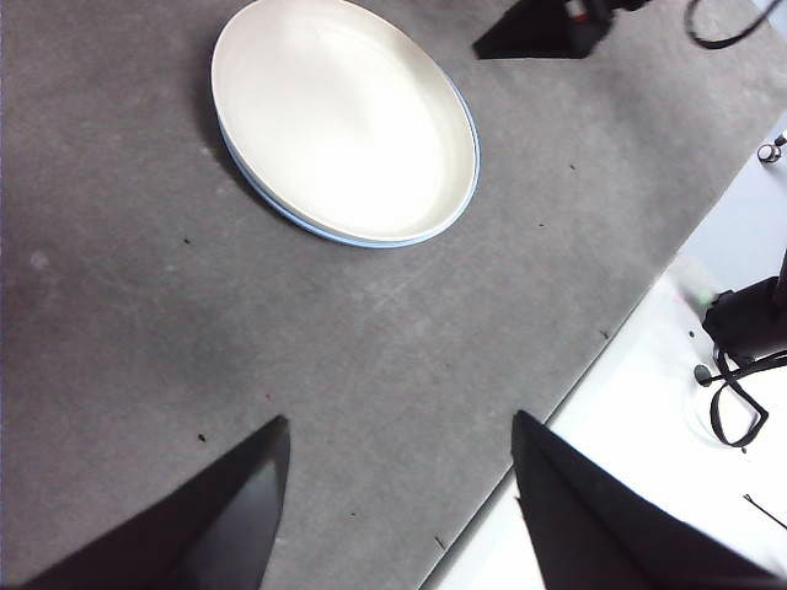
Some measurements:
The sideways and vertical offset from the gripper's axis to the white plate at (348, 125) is 4 centimetres to the left and 4 centimetres up.
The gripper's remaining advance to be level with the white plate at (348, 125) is 35 centimetres.
